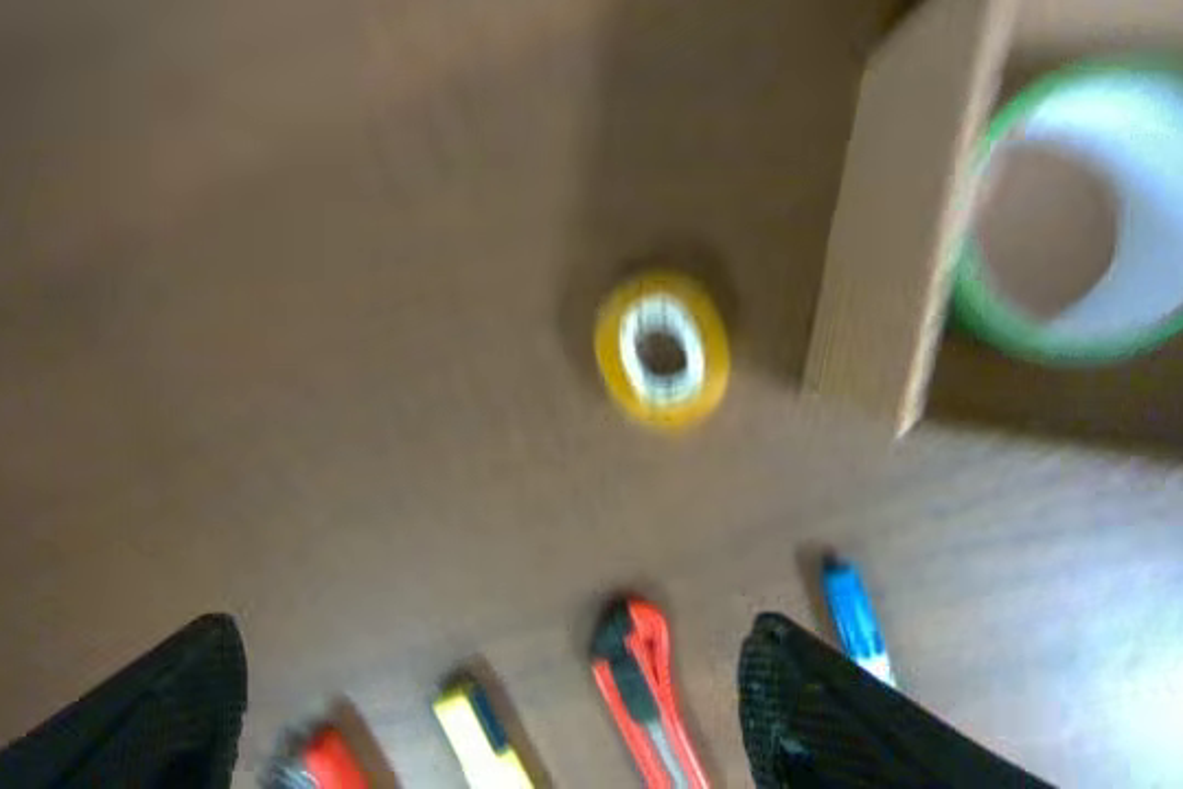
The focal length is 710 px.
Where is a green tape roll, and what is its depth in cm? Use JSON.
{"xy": [1076, 286], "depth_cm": 27.3}
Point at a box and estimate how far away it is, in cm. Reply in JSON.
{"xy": [890, 362], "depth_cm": 20.6}
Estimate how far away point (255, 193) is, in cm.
32.3
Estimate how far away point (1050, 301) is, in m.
0.28
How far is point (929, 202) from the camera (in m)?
0.20
